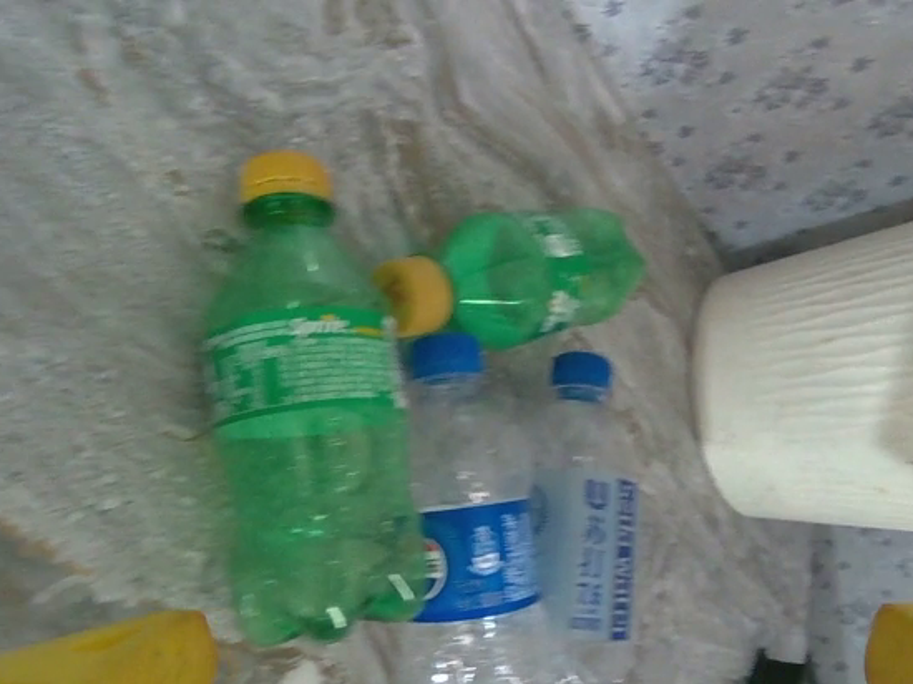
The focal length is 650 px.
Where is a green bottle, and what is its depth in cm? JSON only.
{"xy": [304, 377], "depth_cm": 19.0}
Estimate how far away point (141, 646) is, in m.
0.078
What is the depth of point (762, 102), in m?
0.482
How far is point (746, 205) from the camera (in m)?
0.574
